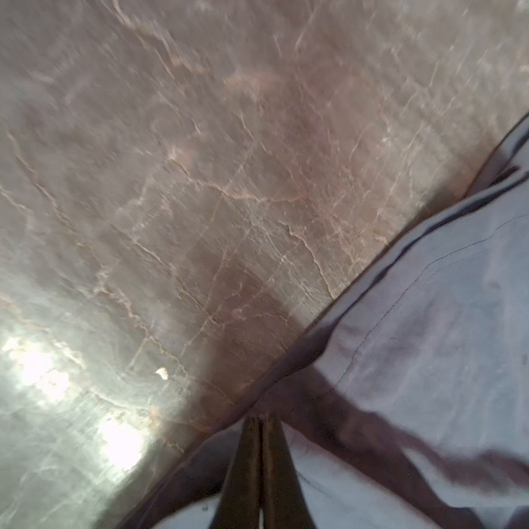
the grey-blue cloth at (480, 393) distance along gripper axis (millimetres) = 57
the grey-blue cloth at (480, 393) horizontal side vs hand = right
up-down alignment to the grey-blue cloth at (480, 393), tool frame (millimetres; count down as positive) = 51
